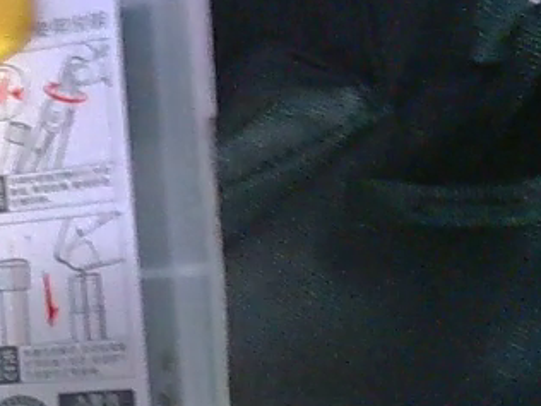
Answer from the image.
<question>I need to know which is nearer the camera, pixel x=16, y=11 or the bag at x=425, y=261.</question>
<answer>Pixel x=16, y=11.</answer>
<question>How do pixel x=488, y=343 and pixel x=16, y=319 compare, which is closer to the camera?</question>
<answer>Pixel x=16, y=319.</answer>
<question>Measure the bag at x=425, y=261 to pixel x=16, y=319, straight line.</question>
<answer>105 millimeters.</answer>
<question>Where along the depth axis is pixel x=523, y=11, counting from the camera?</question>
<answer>160 millimeters.</answer>
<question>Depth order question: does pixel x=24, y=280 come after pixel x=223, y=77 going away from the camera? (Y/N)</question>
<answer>N.</answer>
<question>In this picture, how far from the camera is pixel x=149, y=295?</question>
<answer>80 millimeters.</answer>
